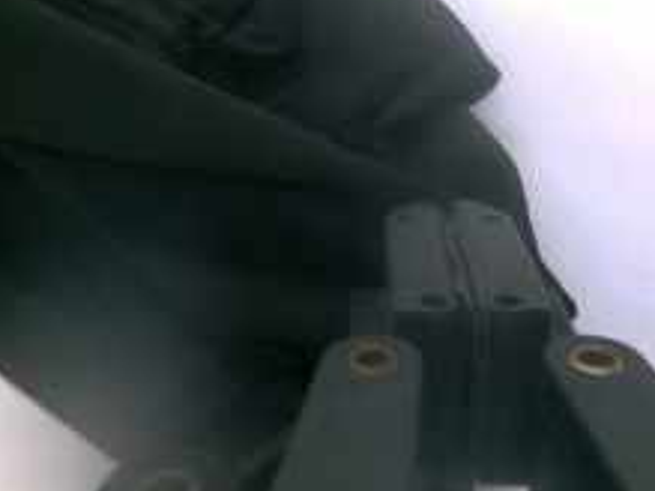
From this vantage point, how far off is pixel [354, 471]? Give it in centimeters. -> 5.6
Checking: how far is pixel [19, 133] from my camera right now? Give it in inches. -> 7.0
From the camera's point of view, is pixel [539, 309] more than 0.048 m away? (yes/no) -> Yes.
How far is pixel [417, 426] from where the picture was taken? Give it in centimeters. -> 6.1
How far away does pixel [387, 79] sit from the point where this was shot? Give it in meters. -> 0.201
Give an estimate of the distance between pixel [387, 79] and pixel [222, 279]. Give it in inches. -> 3.3
